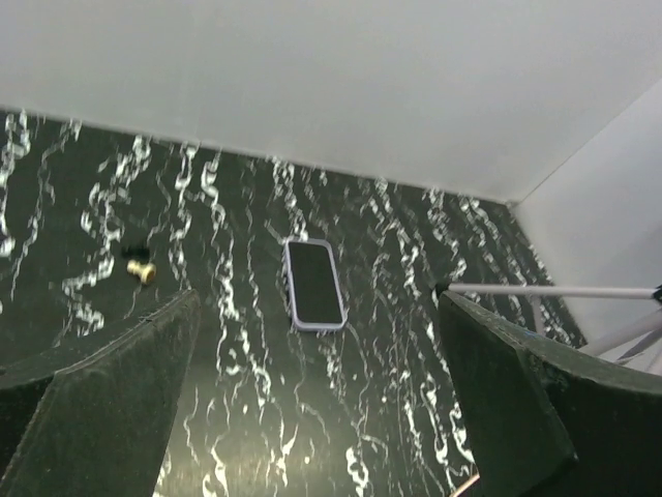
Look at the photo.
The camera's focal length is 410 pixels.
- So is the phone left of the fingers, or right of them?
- left
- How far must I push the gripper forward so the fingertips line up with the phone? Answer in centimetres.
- 26 cm
